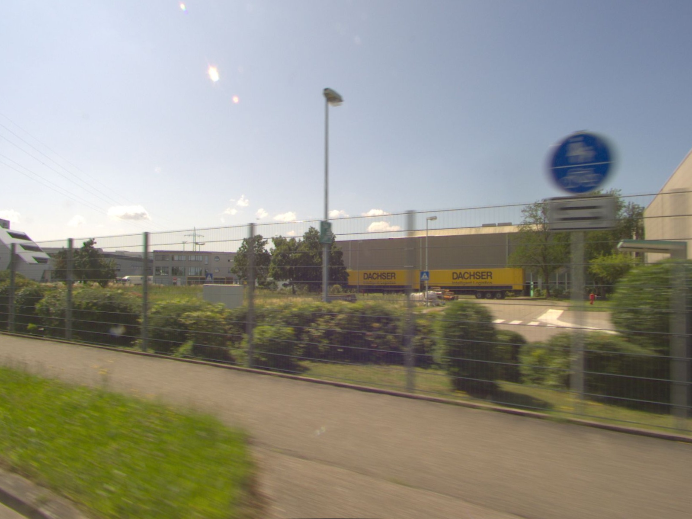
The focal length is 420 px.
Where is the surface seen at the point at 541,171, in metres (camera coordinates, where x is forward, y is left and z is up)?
(4.54, -2.04, 0.88)

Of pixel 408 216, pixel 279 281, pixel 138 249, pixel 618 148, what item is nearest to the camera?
pixel 618 148

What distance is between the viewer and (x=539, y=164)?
4.43 m

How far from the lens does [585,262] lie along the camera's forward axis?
176ft

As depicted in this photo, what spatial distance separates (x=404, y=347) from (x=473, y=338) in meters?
4.29

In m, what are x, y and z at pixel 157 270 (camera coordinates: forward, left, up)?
(7.35, 3.32, -0.18)

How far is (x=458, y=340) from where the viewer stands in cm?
631

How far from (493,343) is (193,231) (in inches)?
195

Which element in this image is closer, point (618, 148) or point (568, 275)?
point (618, 148)

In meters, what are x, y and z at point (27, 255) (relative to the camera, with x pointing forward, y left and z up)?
(9.63, 7.44, 0.10)

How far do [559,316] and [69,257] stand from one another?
105 ft

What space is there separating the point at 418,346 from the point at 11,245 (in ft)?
32.7

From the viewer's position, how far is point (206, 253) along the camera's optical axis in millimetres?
6738

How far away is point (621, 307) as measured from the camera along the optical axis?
6.55m

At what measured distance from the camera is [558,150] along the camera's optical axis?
14.4ft

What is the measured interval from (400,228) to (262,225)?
2124mm

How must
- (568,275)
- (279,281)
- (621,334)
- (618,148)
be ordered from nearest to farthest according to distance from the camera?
(618,148) < (279,281) < (621,334) < (568,275)

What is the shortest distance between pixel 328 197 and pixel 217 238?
6270mm

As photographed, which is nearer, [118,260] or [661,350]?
[661,350]

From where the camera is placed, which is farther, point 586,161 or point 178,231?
point 178,231

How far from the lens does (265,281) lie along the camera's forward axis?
616 centimetres

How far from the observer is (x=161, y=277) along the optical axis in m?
7.24

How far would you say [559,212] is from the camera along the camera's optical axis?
4348 mm
